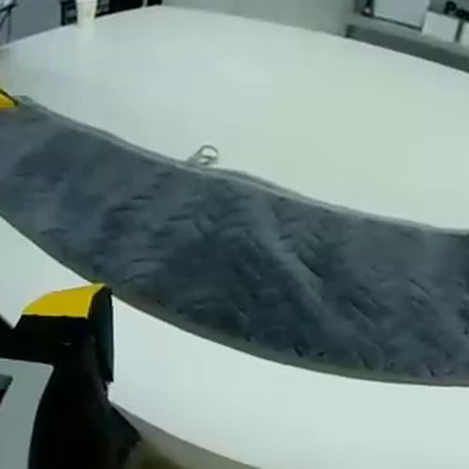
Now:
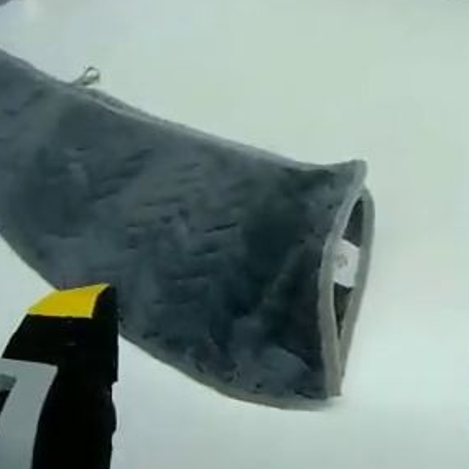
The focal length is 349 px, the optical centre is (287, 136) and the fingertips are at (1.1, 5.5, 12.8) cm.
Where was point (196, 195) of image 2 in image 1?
[246, 234]
